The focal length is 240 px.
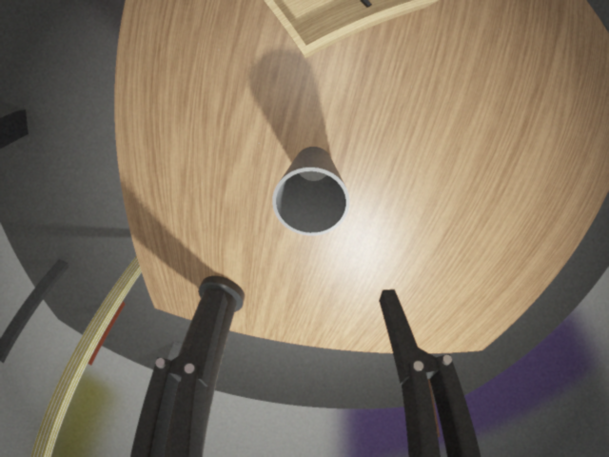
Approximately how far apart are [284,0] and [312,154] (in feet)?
0.589

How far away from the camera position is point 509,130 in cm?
23.0

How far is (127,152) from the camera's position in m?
0.281

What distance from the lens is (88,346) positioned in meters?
0.655

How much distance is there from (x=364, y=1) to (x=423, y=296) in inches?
18.71

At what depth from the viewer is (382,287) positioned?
40.4 centimetres

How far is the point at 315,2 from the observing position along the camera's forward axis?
0.572ft

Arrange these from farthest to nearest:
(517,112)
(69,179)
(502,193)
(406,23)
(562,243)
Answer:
(69,179), (562,243), (502,193), (517,112), (406,23)

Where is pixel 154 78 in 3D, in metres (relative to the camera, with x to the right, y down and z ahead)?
(-0.190, -0.190, 0.223)

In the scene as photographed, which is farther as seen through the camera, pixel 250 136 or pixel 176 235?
pixel 176 235

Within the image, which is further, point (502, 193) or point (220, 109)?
point (502, 193)

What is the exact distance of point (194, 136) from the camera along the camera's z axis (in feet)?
0.886

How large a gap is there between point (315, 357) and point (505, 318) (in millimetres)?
2012

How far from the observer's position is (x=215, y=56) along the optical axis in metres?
0.213

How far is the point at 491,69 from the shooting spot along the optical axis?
190 millimetres

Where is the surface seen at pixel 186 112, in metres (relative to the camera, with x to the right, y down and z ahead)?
(-0.147, -0.144, 0.252)

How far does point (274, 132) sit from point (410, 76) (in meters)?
0.173
